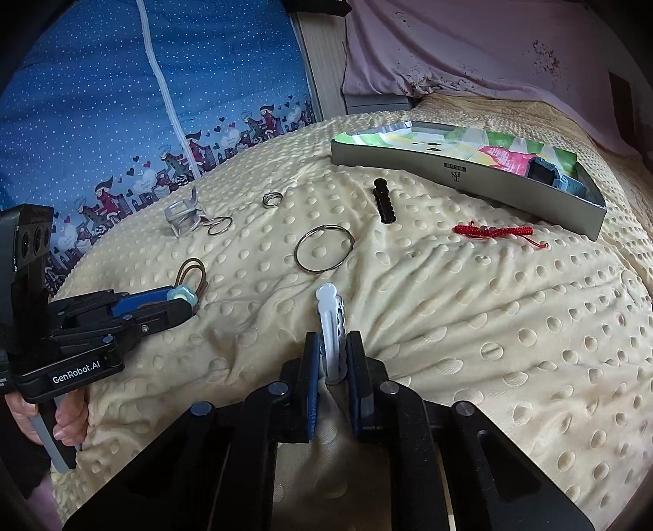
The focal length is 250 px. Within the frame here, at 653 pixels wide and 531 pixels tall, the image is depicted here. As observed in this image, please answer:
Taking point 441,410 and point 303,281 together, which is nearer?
point 441,410

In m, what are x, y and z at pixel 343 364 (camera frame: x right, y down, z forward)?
(0.007, 0.039, 0.106)

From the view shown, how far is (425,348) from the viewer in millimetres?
100

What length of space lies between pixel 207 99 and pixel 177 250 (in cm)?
88.6

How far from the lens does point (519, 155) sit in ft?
0.957

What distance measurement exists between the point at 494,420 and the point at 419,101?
152.9 cm

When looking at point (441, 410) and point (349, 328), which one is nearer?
point (441, 410)

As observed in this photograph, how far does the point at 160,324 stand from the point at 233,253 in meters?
0.090

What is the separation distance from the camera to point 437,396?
8.1 centimetres

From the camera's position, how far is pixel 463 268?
132mm

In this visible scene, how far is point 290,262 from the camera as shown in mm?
181

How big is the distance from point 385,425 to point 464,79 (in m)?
1.482

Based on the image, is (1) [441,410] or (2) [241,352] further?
(2) [241,352]

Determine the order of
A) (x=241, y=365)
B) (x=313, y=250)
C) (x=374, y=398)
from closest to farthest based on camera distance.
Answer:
(x=374, y=398), (x=241, y=365), (x=313, y=250)

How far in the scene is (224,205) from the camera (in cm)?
29.4

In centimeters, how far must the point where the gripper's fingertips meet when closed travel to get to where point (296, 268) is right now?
6.7

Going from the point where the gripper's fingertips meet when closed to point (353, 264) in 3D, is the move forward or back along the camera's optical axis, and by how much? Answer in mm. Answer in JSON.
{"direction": "forward", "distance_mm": 27}

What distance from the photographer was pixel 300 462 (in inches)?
2.97

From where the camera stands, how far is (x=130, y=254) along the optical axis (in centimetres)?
24.0

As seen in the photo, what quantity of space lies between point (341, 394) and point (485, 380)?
62mm

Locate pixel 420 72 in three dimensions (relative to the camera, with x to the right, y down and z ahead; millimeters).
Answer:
(508, -1106, 964)

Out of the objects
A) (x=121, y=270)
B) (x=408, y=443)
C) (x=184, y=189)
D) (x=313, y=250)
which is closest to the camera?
(x=408, y=443)

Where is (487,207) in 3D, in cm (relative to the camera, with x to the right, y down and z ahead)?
(15.5, -6.7, 20.2)

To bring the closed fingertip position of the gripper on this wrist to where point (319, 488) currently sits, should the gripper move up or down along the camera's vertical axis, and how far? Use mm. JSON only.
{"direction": "down", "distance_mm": 40}

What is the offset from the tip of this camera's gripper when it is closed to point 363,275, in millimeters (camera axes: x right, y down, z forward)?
(20, -37, 17)

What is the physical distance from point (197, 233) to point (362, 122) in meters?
0.507

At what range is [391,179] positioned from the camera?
0.239 m
